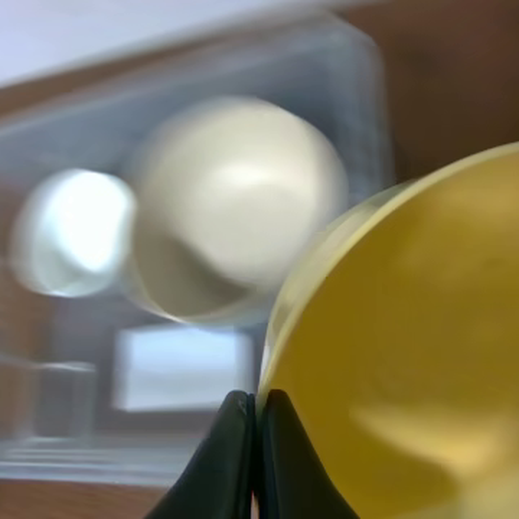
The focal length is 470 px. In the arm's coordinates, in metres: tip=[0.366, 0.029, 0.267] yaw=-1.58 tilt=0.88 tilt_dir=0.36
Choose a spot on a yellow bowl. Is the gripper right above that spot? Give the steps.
Yellow bowl: pixel (492, 343)
Where the gripper would land: (308, 432)
Gap right in the image ≈ 0.051 m
Gap up in the image ≈ 0.025 m
Image right, in the arm's axes = (cos(yaw), sin(yaw)) = (cos(-1.58), sin(-1.58)) = (-0.009, -1.000)
Image up, in the arm's axes = (-sin(yaw), cos(yaw)) = (1.000, -0.009)
Move = gap right × image right + gap up × image up = 0.051 × (-0.009, -1.000) + 0.025 × (1.000, -0.009) = (0.025, -0.051) m
Goal = tip + move = (0.366, 0.029) + (0.025, -0.051) = (0.391, -0.022) m
Distance to move = √(0.025² + (-0.051)²) = 0.057 m
Lined up (within 0.02 m)? 0.057 ≥ 0.02, so no
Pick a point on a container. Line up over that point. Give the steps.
Container: pixel (46, 413)
Where the gripper would land: (308, 432)
Gap right in the image ≈ -0.333 m
Gap up in the image ≈ 0.021 m
Image right, in the arm's axes = (cos(yaw), sin(yaw)) = (cos(-1.58), sin(-1.58)) = (-0.009, -1.000)
Image up, in the arm's axes = (-sin(yaw), cos(yaw)) = (1.000, -0.009)
Move = gap right × image right + gap up × image up = -0.333 × (-0.009, -1.000) + 0.021 × (1.000, -0.009) = (0.024, 0.333) m
Goal = tip + move = (0.366, 0.029) + (0.024, 0.333) = (0.390, 0.362) m
Distance to move = √(0.024² + 0.333²) = 0.334 m
Lined up already (within 0.02 m)? 0.334 ≥ 0.02, so no
